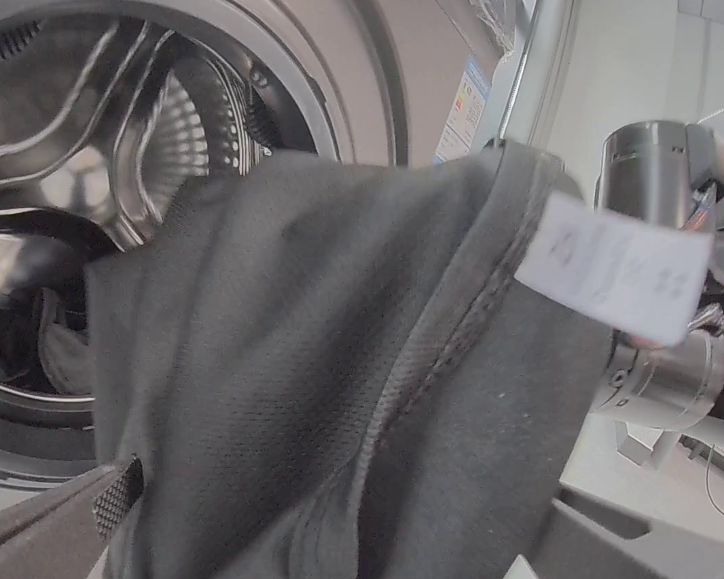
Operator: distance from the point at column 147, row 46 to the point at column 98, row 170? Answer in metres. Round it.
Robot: 0.17 m
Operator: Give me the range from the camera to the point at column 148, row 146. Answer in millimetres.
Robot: 374 mm
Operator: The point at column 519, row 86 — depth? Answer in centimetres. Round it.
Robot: 189 cm
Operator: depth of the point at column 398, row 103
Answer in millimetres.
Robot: 253 mm
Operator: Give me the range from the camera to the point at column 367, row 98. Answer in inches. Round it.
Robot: 9 in
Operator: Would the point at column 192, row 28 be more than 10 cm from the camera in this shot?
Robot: Yes
